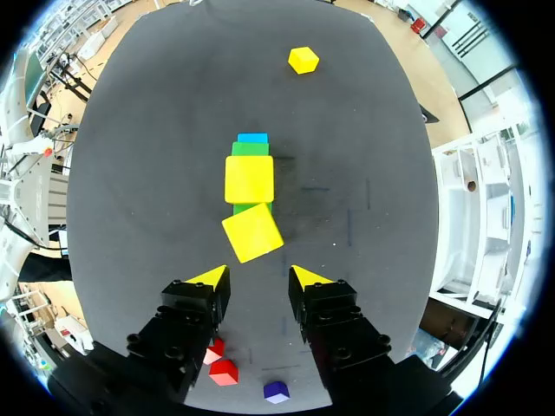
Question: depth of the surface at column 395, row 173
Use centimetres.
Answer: About 21.8 centimetres

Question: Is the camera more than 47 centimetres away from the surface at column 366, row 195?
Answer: No

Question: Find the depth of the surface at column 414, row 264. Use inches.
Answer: About 8.4 inches

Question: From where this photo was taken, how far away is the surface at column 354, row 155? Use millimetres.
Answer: About 215 millimetres

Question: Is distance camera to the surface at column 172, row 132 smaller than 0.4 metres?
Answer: Yes

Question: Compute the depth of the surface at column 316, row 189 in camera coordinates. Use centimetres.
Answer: About 20.8 centimetres

